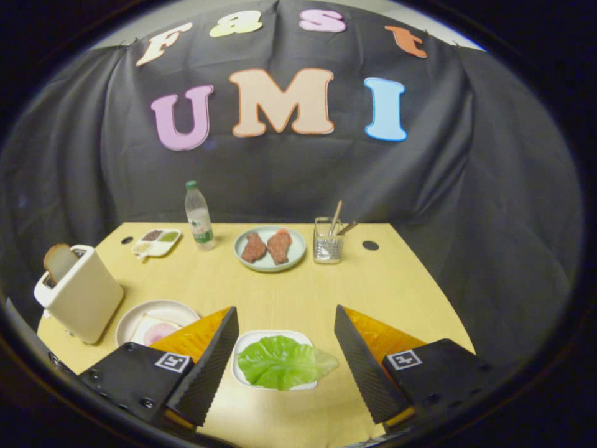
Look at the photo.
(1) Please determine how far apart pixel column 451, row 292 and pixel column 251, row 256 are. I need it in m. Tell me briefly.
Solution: The real-world distance between pixel column 451, row 292 and pixel column 251, row 256 is approximately 0.841m.
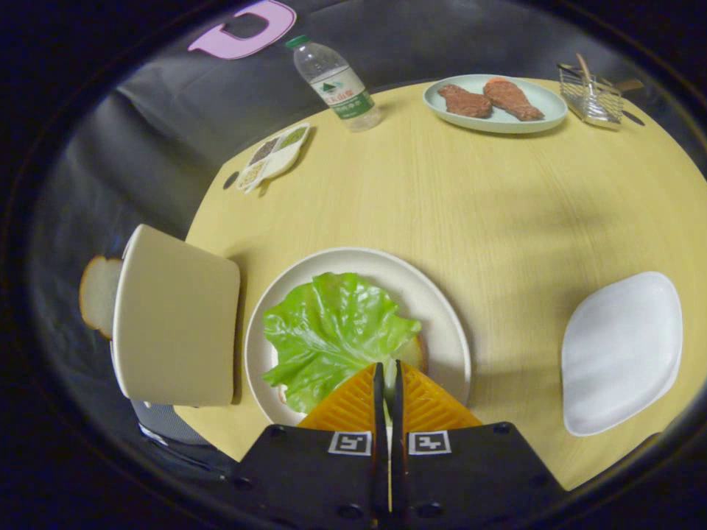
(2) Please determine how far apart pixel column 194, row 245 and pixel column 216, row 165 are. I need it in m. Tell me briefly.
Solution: The real-world distance between pixel column 194, row 245 and pixel column 216, row 165 is approximately 0.374m.
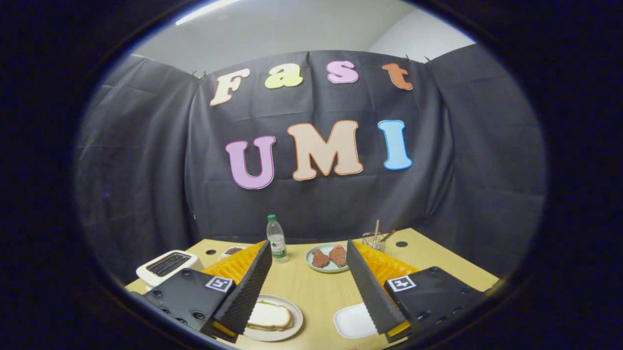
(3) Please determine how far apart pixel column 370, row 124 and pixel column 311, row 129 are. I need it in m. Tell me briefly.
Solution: The real-world distance between pixel column 370, row 124 and pixel column 311, row 129 is approximately 0.309m.
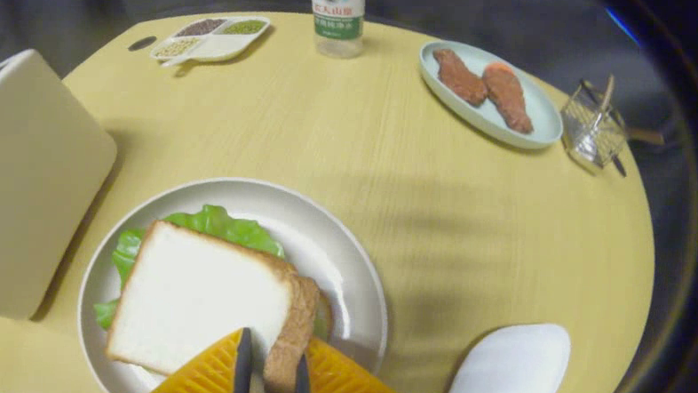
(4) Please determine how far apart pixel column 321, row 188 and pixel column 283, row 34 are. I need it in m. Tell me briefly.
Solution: The real-world distance between pixel column 321, row 188 and pixel column 283, row 34 is approximately 0.334m.
